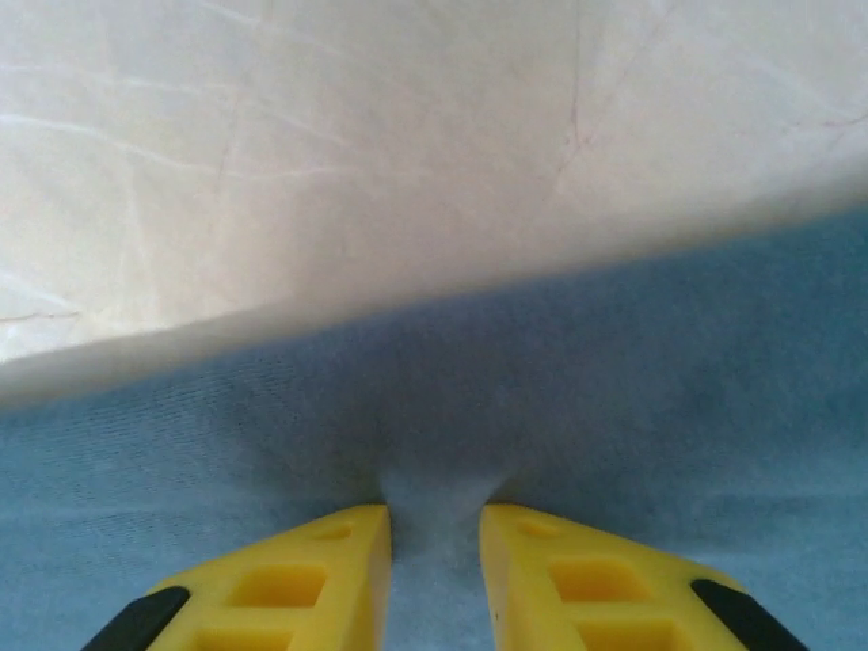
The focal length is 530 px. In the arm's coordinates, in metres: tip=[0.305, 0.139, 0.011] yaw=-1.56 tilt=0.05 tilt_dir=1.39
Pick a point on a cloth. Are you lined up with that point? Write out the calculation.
Cloth: at (673, 403)
Where the gripper would land: (436, 528)
Gap right in the image ≈ 0.035 m
Gap up in the image ≈ 0.028 m
Image right, in the arm's axes = (cos(yaw), sin(yaw)) = (cos(-1.56), sin(-1.56)) = (0.011, -1.000)
Image up, in the arm's axes = (-sin(yaw), cos(yaw)) = (1.000, 0.011)
Move = gap right × image right + gap up × image up = 0.035 × (0.011, -1.000) + 0.028 × (1.000, 0.011) = (0.028, -0.035) m
New position = tip + move = (0.305, 0.139) + (0.028, -0.035) = (0.333, 0.104) m
Distance to move = √(0.028² + (-0.035)²) = 0.045 m
Lined up (within 0.02 m)? 0.045 ≥ 0.02, so no
